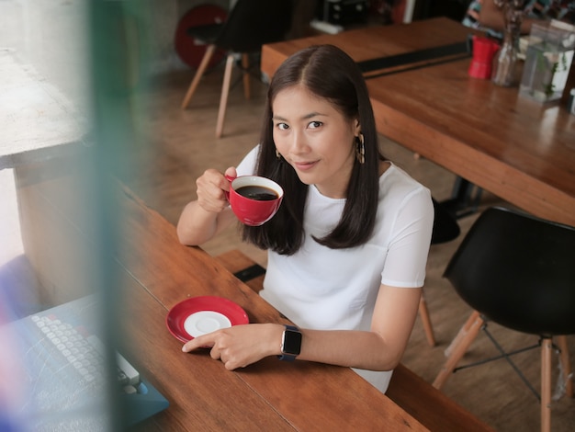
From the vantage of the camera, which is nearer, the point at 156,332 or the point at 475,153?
the point at 156,332

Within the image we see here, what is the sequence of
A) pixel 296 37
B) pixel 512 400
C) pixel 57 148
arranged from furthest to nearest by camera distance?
1. pixel 296 37
2. pixel 512 400
3. pixel 57 148

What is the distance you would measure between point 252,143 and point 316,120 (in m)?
2.32

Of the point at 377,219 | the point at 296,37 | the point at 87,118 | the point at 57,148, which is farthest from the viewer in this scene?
the point at 296,37

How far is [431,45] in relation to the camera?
261cm

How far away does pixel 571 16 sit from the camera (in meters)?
3.21

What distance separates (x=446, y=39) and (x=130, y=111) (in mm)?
2591

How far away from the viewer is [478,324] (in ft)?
6.15

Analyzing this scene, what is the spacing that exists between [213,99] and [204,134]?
475 mm

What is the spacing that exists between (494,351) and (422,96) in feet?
3.00

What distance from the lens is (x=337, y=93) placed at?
4.03 feet

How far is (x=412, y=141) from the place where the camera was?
2.03 metres

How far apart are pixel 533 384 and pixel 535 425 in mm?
178

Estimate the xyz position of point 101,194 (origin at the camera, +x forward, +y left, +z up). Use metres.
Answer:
(0.31, 0.09, 0.01)

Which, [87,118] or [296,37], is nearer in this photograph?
[87,118]

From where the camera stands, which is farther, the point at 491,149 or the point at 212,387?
the point at 491,149

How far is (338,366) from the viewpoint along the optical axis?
1.11 meters

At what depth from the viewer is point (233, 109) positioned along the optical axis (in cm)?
390

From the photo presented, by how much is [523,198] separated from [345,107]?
0.74m

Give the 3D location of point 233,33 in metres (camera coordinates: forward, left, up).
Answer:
(3.38, 0.27, 0.93)

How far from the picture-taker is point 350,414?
39.6 inches

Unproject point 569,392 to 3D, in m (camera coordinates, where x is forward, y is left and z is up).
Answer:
(2.12, -0.90, -0.57)

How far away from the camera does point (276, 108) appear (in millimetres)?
1251
